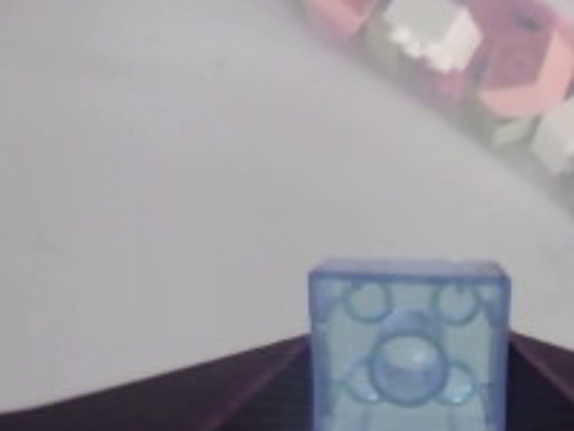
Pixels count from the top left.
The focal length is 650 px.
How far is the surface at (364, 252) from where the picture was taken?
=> 28.9 cm
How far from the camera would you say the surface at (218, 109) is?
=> 32.7 cm
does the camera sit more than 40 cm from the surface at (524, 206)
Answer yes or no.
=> No
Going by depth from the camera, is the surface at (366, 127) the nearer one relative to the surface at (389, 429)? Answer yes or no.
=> No
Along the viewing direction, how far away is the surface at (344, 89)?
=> 32.0 cm
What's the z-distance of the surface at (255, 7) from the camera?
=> 34.7 cm
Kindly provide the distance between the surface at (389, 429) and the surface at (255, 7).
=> 29.2 cm
